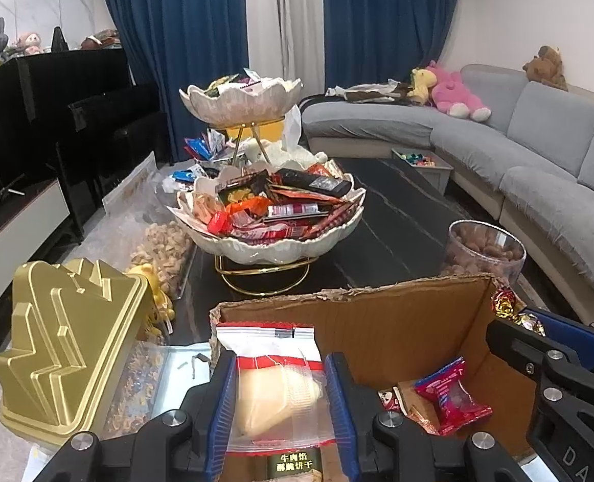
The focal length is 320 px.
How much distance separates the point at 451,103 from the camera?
187.0 cm

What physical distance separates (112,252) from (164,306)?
111mm

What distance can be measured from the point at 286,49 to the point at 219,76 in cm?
54.6

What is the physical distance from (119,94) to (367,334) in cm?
201.2

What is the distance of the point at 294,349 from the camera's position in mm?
121

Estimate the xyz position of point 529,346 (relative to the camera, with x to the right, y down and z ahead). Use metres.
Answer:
(0.097, 0.039, 0.098)

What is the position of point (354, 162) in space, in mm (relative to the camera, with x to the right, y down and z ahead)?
(177, -245, 943)

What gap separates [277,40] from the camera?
2.037 metres

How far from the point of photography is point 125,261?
1.331 feet

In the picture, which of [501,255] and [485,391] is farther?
[501,255]

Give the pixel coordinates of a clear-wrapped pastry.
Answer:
(273, 393)

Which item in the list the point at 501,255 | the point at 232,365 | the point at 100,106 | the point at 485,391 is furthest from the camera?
the point at 100,106

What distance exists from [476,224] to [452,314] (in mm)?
155

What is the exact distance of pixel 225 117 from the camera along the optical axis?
1.411ft

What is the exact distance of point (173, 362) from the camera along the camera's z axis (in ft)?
1.108

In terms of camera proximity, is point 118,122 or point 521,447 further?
point 118,122

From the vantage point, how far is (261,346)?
121 millimetres

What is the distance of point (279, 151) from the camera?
0.735 metres
